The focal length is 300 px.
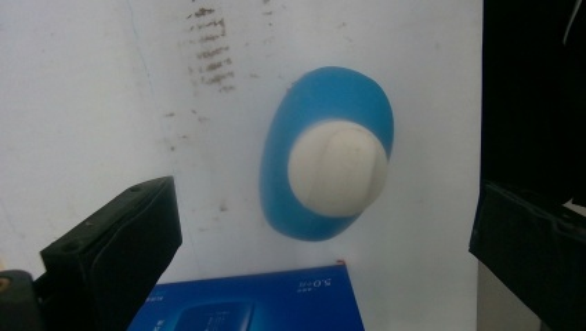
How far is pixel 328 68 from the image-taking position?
267 mm

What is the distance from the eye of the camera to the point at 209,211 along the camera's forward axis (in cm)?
30.2

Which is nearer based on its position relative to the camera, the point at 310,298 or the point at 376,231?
the point at 310,298

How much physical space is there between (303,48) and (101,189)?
9.38 inches

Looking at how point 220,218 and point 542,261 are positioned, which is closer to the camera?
point 542,261

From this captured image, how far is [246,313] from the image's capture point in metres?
0.261

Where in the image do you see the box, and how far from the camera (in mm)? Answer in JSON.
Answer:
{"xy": [256, 304], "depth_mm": 272}

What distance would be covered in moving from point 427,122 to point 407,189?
0.224ft

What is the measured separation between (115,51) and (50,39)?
0.184 ft

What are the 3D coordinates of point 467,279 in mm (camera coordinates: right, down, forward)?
(189, 123, 323)

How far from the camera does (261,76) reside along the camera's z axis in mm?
269

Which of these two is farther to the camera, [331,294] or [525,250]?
[331,294]

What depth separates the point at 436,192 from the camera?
0.977ft

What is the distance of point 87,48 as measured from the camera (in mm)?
263

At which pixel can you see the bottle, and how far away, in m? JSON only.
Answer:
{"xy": [329, 171], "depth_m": 0.091}

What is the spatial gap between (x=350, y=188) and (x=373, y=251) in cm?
24.6

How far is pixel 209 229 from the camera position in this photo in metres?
0.307

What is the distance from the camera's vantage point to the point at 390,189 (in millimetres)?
296

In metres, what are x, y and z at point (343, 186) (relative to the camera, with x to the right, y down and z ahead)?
(0.015, 0.006, 0.092)
